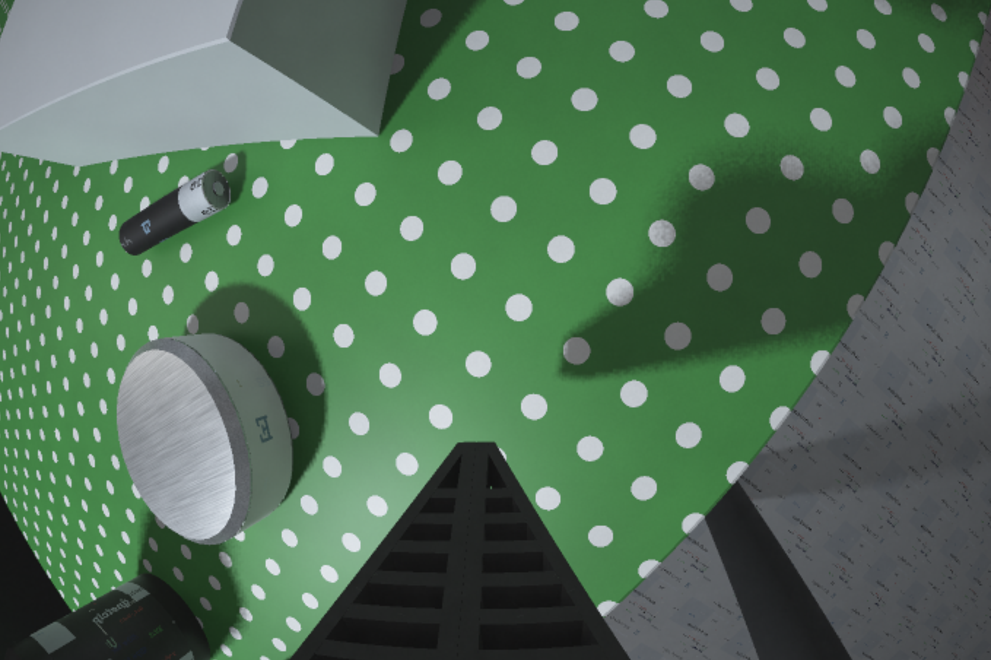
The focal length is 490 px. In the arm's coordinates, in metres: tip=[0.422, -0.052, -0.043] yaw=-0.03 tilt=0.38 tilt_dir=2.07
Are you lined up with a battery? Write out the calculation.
Battery: at (175, 212)
Spot straight below the gripper: (505, 424)
Gap right in the picture ≈ -0.136 m
Gap up in the picture ≈ 0.085 m
Picture right, in the arm's axes = (cos(yaw), sin(yaw)) = (cos(-0.03), sin(-0.03)) = (1.000, -0.030)
Picture up, in the arm's axes = (-sin(yaw), cos(yaw)) = (0.030, 1.000)
Move = gap right * picture right + gap up * picture up = -0.136 * (1.000, -0.030) + 0.085 * (0.030, 1.000) = (-0.133, 0.089) m
Target = tip + move = (0.422, -0.052) + (-0.133, 0.089) = (0.289, 0.037) m
Length of the move = sqrt((-0.133)^2 + 0.089^2) = 0.160 m
Lined up (within 0.02 m)? 0.160 >= 0.02, so no
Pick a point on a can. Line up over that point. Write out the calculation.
Can: at (205, 435)
Spot straight below the gripper: (505, 424)
Gap right in the picture ≈ -0.103 m
Gap up in the picture ≈ -0.002 m
Picture right, in the arm's axes = (cos(yaw), sin(yaw)) = (cos(-0.03), sin(-0.03)) = (1.000, -0.030)
Picture up, in the arm's axes = (-sin(yaw), cos(yaw)) = (0.030, 1.000)
Move = gap right * picture right + gap up * picture up = -0.103 * (1.000, -0.030) + (-0.002) * (0.030, 1.000) = (-0.103, 0.001) m
Target = tip + move = (0.422, -0.052) + (-0.103, 0.001) = (0.319, -0.051) m
Length of the move = sqrt((-0.103)^2 + 0.001^2) = 0.103 m
Lined up to begin with (within 0.02 m)? 0.103 >= 0.02, so no
